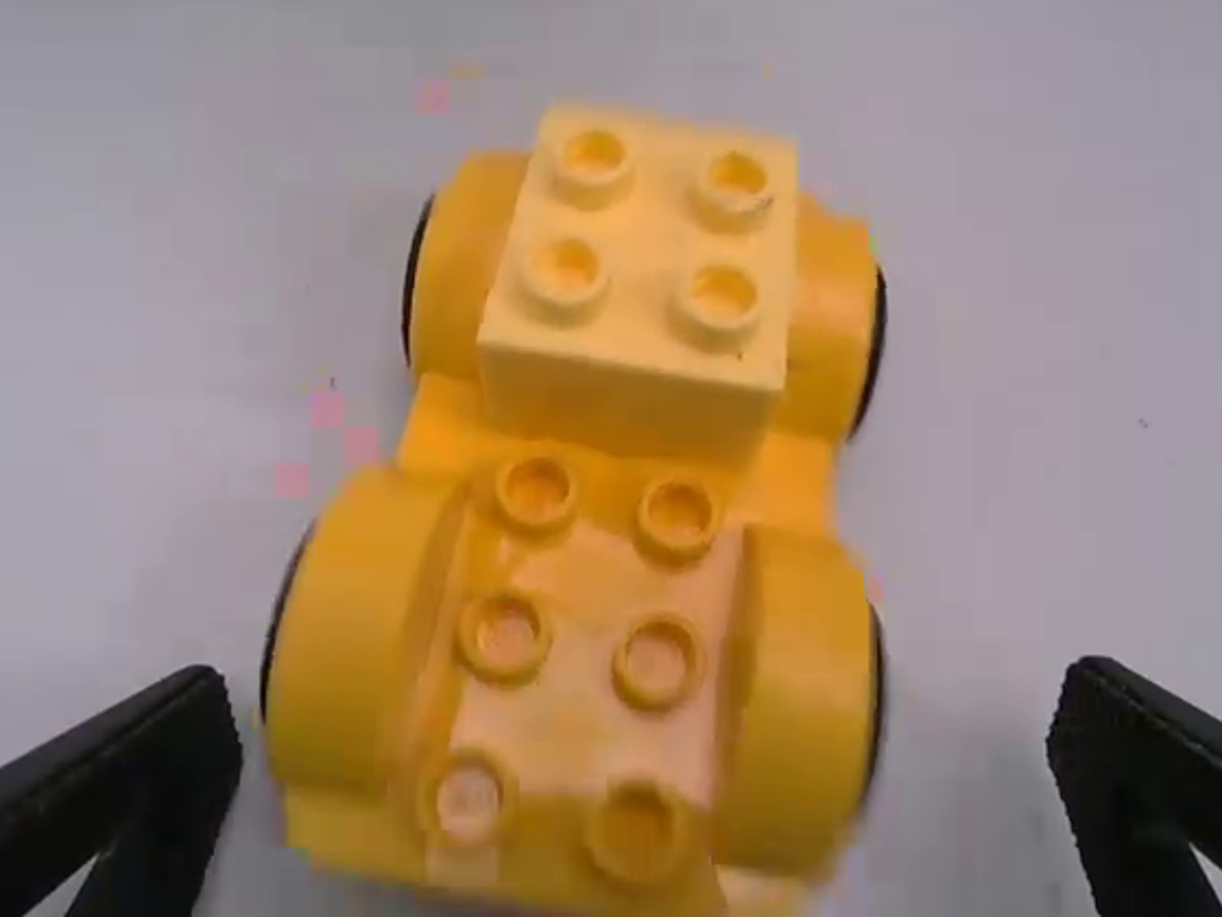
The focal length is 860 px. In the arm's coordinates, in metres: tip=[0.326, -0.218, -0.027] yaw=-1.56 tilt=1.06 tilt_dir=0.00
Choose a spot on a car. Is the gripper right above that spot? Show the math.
Car: pixel (598, 699)
Going straight down, the gripper lands at: (647, 710)
Offset right in the picture ≈ -0.005 m
Offset up in the picture ≈ -0.002 m
Picture right, in the arm's axes = (cos(yaw), sin(yaw)) = (cos(-1.56), sin(-1.56)) = (0.011, -1.000)
Picture up, in the arm's axes = (-sin(yaw), cos(yaw)) = (1.000, 0.011)
Move = offset right × picture right + offset up × picture up = -0.005 × (0.011, -1.000) + (-0.002) × (1.000, 0.011) = (-0.002, 0.005) m
Target = tip + move = (0.326, -0.218) + (-0.002, 0.005) = (0.324, -0.213) m
Distance to move = √((-0.002)² + 0.005²) = 0.005 m
Lined up (within 0.02 m)? 0.005 < 0.02, so yes
